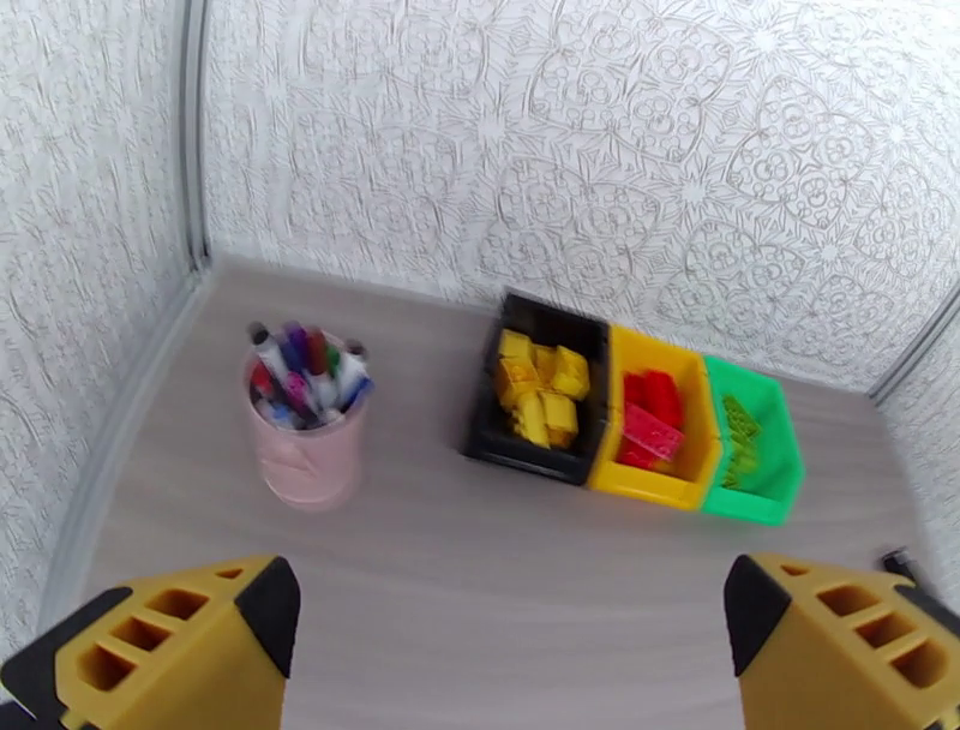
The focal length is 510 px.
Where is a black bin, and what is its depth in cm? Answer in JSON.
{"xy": [551, 325], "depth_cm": 54.1}
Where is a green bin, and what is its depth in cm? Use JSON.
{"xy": [765, 492], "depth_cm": 50.3}
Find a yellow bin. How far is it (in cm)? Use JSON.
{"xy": [682, 488], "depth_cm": 46.2}
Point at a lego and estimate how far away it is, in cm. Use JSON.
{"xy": [571, 378], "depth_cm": 51.7}
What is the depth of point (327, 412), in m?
0.35
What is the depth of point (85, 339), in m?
0.38
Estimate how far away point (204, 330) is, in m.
0.49
